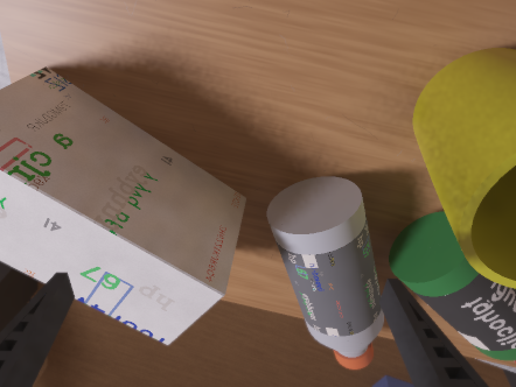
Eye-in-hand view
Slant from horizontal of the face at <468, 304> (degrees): 0
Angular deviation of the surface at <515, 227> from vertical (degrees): 3
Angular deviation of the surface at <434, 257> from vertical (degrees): 0
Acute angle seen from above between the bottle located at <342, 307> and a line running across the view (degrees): 72
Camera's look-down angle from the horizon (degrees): 56
